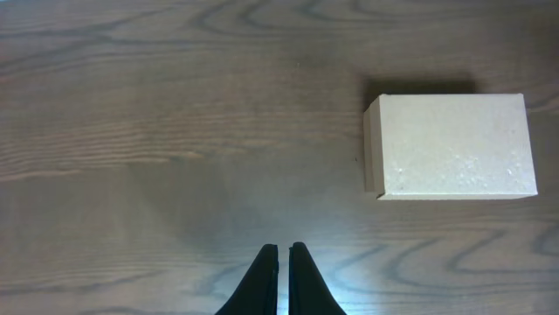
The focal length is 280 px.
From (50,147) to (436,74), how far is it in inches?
27.56

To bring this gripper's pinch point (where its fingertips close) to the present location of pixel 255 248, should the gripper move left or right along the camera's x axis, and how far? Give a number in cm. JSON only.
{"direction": "left", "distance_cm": 4.2}

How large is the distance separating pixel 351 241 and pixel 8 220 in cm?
59.1

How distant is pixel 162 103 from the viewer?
0.51 m

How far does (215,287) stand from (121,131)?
0.32m

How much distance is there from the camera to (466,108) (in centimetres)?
38.4

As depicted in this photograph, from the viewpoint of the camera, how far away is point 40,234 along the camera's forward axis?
484 millimetres

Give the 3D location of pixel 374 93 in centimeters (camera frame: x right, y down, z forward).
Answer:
(16.1, -11.3, 49.4)

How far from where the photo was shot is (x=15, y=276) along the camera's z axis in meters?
0.47

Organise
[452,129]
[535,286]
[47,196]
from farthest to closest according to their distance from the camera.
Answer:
[47,196] → [535,286] → [452,129]

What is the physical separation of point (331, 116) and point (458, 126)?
0.19 meters

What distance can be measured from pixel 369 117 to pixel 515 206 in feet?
0.93

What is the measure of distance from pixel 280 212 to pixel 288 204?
1.8cm

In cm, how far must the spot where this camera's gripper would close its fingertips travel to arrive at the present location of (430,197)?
35.6

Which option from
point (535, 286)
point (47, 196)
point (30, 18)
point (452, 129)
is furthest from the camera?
point (30, 18)

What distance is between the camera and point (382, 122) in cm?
38.0

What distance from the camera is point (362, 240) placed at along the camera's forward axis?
0.46 meters

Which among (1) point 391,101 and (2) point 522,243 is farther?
(2) point 522,243

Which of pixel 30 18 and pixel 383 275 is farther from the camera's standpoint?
pixel 30 18

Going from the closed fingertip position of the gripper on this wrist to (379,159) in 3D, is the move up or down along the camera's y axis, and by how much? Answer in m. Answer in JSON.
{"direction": "up", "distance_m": 0.032}

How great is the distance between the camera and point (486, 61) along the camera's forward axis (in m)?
0.49

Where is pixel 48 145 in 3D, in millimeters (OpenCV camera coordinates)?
(-421, -22, 507)

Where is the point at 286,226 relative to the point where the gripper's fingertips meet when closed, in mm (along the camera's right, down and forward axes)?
(8, 78, 374)

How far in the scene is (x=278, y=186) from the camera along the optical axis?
47.8 centimetres

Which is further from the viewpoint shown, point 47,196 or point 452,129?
point 47,196

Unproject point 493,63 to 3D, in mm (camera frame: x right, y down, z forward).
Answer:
(371, -166, 493)

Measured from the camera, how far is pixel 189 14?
53.0 centimetres
